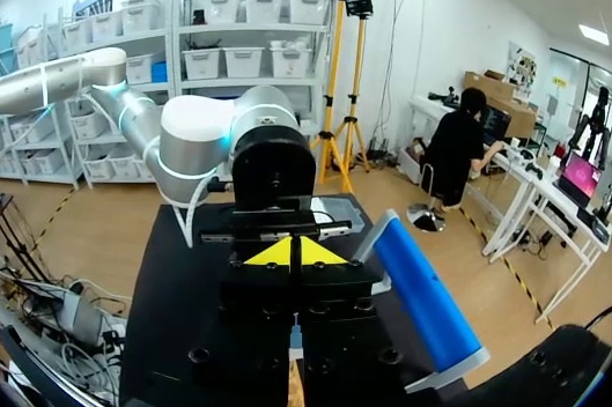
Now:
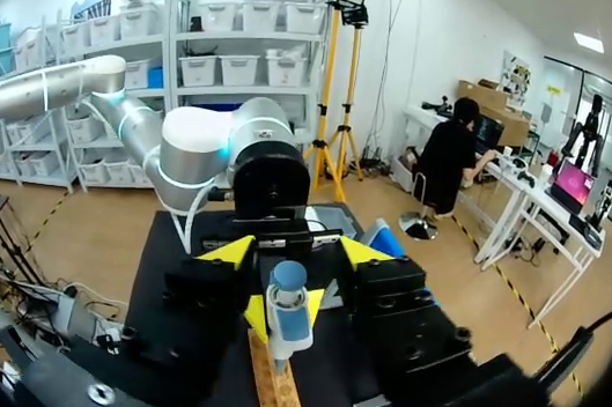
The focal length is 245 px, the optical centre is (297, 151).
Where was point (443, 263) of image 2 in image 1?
[451, 255]
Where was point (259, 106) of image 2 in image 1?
[262, 94]
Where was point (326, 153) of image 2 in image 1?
[333, 144]
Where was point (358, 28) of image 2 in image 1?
[362, 18]
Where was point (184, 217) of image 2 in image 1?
[185, 210]
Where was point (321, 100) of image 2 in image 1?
[326, 91]
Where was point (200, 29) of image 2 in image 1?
[203, 22]
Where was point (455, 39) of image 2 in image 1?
[460, 30]
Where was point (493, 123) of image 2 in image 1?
[500, 114]
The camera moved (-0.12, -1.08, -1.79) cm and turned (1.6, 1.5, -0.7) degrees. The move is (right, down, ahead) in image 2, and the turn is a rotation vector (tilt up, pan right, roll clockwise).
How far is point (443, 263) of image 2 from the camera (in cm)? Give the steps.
Match in image 1: (451, 255)
Lens distortion: too large to triangulate
Depth ≈ 147.3 cm
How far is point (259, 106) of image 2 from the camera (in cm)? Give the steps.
Match in image 1: (262, 94)
Lens distortion: small
Corrected for the turn = (262, 94) rotated by (-1.6, -1.5, 0.7) degrees = (256, 100)
Parallax in y = 100 - 106 = -6 px, too small to triangulate
Depth ≈ 37.7 cm
